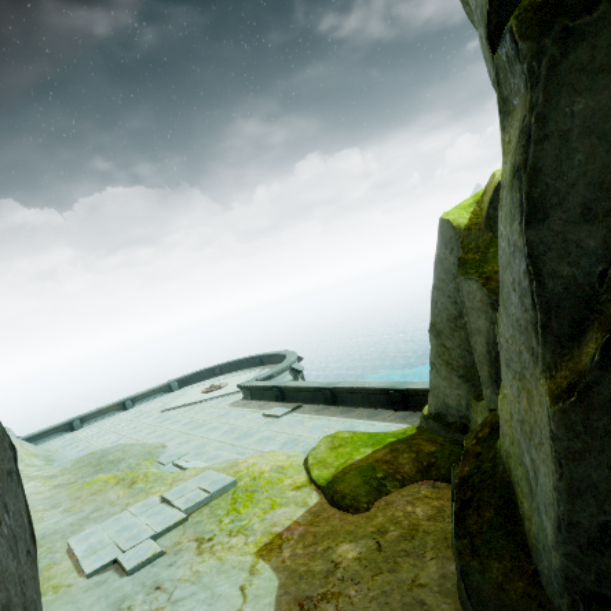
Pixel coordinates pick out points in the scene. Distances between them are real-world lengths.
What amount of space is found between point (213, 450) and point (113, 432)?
11.7 meters

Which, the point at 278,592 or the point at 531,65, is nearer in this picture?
the point at 531,65

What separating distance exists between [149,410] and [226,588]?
23.2 metres

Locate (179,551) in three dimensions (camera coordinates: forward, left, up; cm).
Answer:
(905, 272, -525)

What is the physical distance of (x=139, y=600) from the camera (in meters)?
7.72

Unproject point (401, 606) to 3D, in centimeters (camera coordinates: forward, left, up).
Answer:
(615, -130, -420)

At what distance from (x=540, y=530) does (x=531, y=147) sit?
3693mm

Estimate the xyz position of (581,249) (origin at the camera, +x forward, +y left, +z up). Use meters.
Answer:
(4.03, -2.36, 0.47)

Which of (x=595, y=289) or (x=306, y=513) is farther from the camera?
(x=306, y=513)

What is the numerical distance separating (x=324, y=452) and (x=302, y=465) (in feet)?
2.40

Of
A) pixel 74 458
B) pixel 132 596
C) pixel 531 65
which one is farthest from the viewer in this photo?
pixel 74 458

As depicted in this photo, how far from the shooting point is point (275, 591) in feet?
23.2

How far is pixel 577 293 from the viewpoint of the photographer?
4.15m

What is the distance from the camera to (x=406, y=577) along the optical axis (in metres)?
6.68

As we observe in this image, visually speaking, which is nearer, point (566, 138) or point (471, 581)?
point (566, 138)

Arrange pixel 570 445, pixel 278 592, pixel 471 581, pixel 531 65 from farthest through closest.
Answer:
pixel 278 592 → pixel 471 581 → pixel 531 65 → pixel 570 445

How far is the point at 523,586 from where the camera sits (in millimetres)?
4589

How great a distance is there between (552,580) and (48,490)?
16.8m

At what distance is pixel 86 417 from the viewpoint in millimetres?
29336

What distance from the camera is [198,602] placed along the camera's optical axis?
286 inches

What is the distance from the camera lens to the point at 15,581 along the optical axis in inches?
79.2

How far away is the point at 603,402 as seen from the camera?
377cm

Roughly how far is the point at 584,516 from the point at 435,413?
25.6 feet
